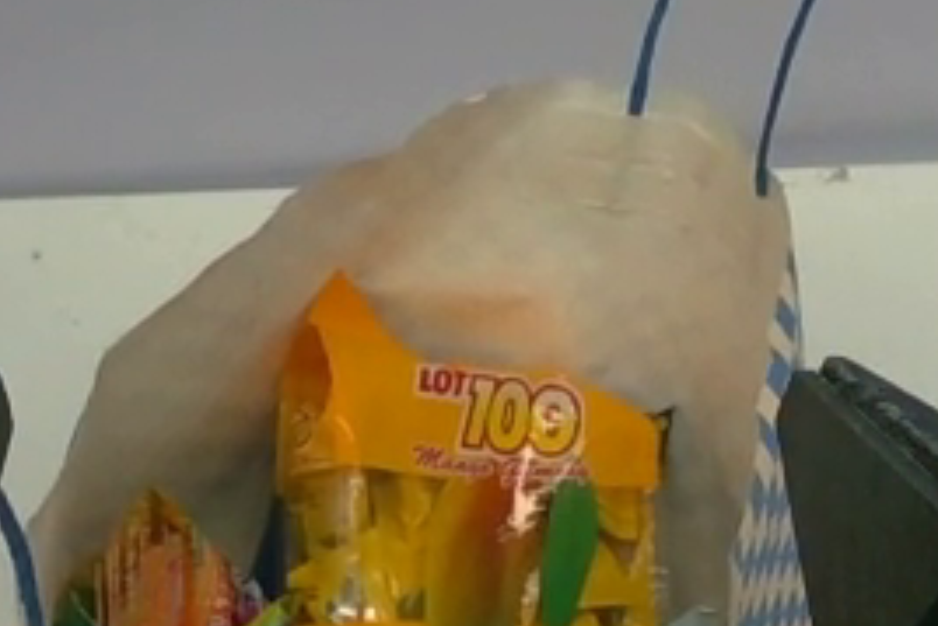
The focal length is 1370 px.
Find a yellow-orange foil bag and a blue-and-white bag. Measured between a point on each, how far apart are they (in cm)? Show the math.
Yellow-orange foil bag: pixel (474, 505), depth ≈ 46.4 cm
Blue-and-white bag: pixel (589, 232), depth ≈ 53.3 cm
Gap in the image plane ≈ 10.4 cm
Depth gap = 53.3 - 46.4 = 6.9 cm
Straight-line distance = √(gap in the image plane² + depth gap²) = √(10.4² + 6.9²) = 12.5 cm
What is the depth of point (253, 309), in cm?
44.7
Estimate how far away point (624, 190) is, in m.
0.523
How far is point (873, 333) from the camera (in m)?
0.701
